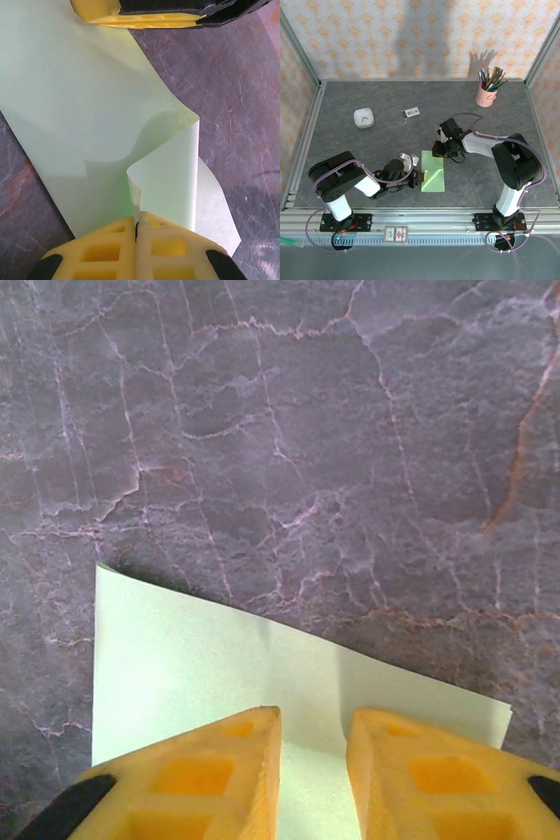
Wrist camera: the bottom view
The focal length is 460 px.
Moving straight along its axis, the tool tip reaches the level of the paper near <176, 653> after 1.8 centimeters.
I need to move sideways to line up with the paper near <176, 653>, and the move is 3.4 centimeters left.
